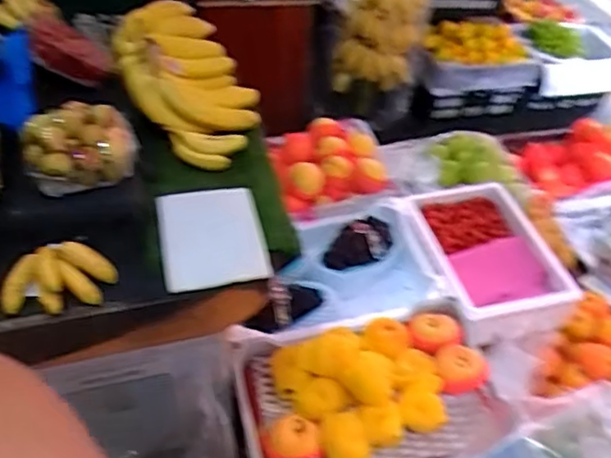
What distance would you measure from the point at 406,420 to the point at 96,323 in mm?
621

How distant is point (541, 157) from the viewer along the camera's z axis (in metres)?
1.981

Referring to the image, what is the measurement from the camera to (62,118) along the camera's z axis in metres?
0.842

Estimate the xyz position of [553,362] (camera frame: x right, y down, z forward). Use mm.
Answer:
(592, 319, 1419)

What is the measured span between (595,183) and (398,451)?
3.984 ft

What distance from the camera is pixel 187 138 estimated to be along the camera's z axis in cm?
102.3

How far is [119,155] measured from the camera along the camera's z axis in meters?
0.889

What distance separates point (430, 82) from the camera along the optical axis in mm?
2351

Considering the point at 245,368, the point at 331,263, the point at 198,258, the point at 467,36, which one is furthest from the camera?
the point at 467,36

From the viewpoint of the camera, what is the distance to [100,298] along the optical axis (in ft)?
2.720

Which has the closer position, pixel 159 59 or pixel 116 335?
pixel 116 335

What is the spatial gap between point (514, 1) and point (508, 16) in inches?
2.62

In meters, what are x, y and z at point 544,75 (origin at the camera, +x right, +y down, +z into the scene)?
(0.972, -0.625, 2.431)

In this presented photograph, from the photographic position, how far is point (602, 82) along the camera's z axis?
2.548 metres

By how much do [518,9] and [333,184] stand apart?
1.630 meters

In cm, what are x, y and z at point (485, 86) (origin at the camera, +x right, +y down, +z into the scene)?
(72.0, -56.9, 239.6)

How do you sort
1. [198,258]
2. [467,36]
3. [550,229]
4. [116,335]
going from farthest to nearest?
1. [467,36]
2. [550,229]
3. [198,258]
4. [116,335]

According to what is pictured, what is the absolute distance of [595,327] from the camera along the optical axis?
1.459 metres

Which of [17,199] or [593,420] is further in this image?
[593,420]

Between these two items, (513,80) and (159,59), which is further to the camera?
(513,80)

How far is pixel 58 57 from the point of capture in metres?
1.022

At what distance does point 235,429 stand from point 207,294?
1.769 ft

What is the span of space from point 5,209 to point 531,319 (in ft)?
3.706
